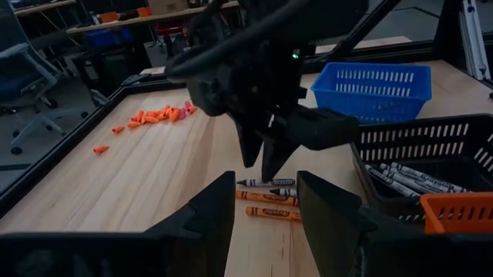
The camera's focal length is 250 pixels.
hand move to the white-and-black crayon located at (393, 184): Right by 143mm, down by 78mm, forward by 136mm
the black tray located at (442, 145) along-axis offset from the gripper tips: 171mm
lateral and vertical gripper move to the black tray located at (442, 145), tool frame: Right by 214mm, down by 48mm
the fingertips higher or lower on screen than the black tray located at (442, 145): Lower
